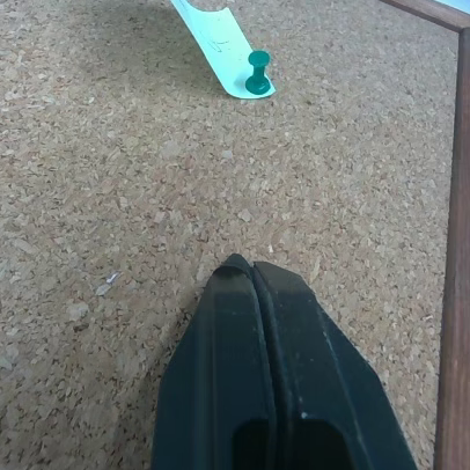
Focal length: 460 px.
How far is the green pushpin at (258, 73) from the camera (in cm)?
13.9
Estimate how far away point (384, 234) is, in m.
0.123
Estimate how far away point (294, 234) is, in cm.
11.6
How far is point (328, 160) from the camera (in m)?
0.135
